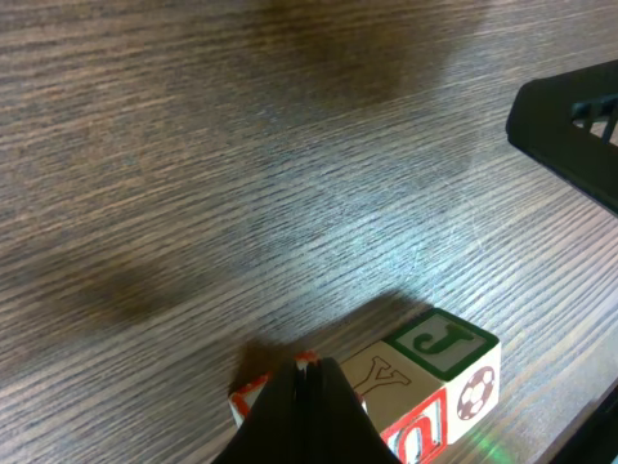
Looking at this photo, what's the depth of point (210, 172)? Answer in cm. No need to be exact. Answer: about 10 centimeters
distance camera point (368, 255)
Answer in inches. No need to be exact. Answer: about 5 inches
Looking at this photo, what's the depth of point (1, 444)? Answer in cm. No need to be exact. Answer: about 9 centimeters
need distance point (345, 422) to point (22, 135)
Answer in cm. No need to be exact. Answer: about 8 centimeters
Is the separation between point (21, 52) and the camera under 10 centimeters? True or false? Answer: true
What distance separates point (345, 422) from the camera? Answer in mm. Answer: about 65 millimeters
